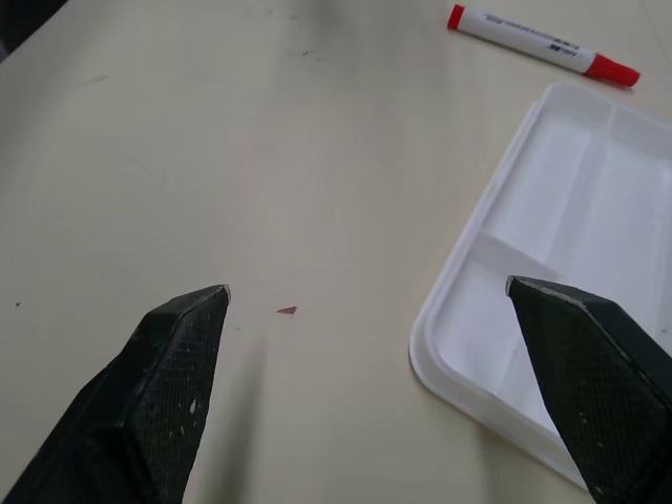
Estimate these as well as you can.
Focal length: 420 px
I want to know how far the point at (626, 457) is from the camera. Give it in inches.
2.5
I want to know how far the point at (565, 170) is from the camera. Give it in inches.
9.0
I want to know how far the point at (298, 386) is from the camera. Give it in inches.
5.8
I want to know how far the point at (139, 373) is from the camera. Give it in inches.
2.4
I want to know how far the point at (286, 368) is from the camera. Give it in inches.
5.9
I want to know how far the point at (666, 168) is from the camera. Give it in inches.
9.8
